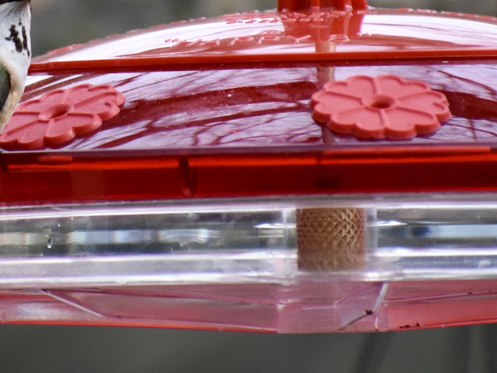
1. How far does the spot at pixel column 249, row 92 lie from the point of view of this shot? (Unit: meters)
Its depth is about 0.419 meters.
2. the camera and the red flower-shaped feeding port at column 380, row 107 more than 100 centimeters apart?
No.
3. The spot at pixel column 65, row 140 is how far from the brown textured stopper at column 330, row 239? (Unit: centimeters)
approx 7.9 centimeters
